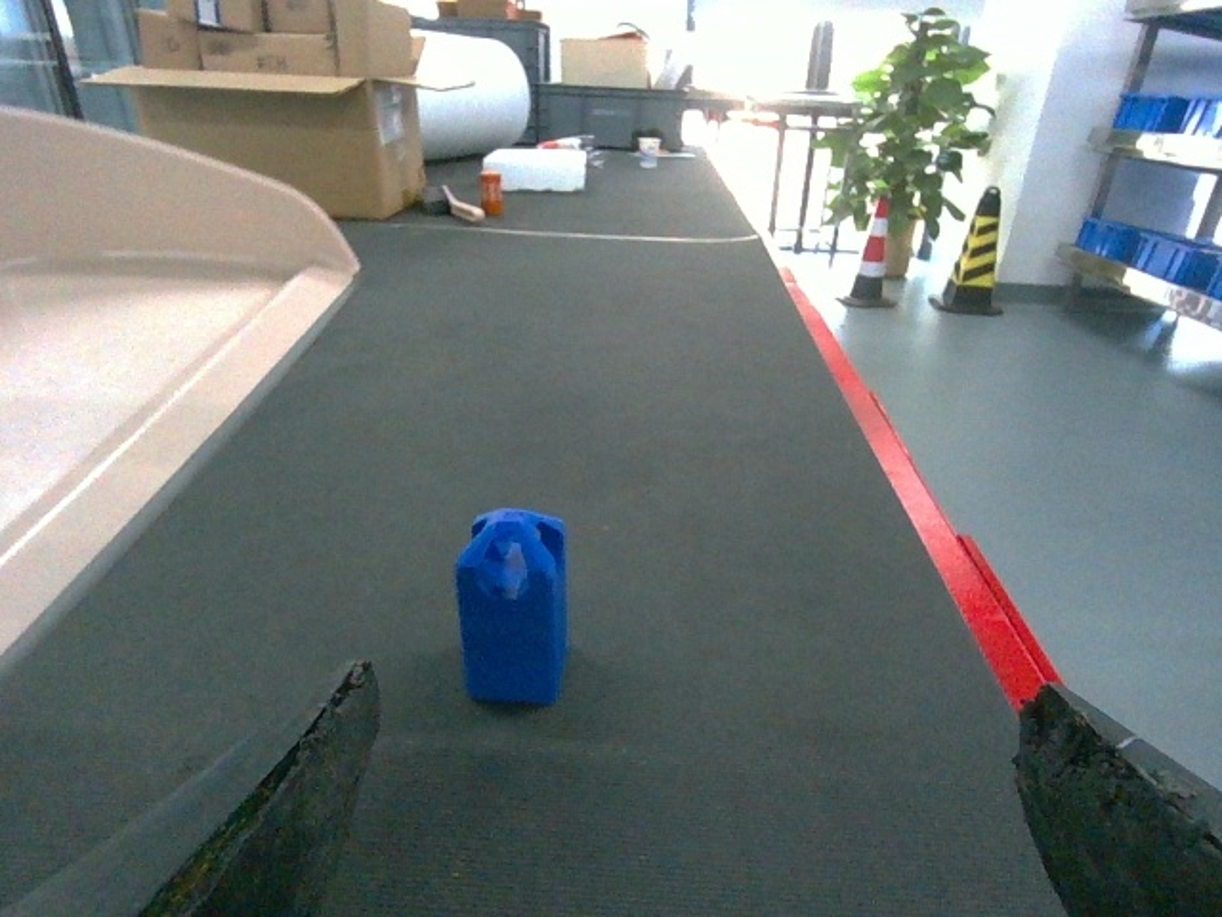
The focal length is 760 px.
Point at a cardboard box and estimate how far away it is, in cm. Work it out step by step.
Position in the image: (167, 39)
Endpoints: (140, 40), (197, 40)
Apparent span = 197 - 140 = 57 px
Real span ≈ 9.6 cm
Depth = focal length × real span / apparent span = 760 × 9.6 / 57 = 128.0 cm
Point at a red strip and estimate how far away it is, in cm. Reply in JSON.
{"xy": [1016, 658], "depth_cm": 42.8}
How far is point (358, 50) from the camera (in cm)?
133.0
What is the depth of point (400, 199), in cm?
156.0
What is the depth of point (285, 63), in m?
1.350
